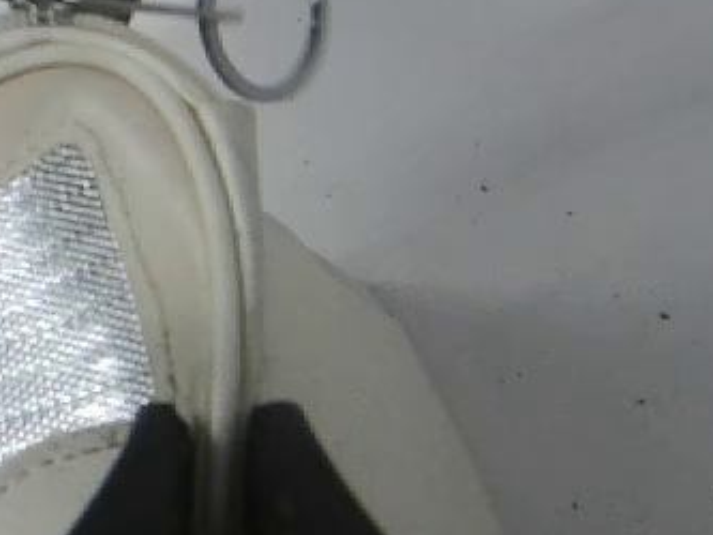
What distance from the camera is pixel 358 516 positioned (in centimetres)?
9.3

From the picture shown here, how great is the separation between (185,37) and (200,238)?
5.89 inches

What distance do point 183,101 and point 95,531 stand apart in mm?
64

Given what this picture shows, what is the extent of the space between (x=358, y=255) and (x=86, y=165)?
10.1cm

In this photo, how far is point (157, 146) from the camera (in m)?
0.135

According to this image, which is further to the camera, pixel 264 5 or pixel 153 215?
pixel 264 5

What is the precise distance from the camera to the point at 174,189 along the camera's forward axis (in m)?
0.132

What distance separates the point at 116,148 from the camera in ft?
0.452

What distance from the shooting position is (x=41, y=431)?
13.3 cm

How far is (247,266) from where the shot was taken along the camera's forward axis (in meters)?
0.124

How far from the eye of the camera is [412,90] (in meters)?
0.242

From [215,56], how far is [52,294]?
136 mm

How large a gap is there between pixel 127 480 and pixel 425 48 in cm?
16.7

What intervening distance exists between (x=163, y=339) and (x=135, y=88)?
0.114 feet

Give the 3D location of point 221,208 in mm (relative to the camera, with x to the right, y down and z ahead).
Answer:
(-16, -7, 126)

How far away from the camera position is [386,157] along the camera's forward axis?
0.783 ft

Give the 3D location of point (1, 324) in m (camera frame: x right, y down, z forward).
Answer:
(-0.049, 0.008, 0.140)

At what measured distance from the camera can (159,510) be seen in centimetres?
9.2

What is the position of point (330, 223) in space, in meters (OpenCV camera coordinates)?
(-0.006, -0.010, 0.237)
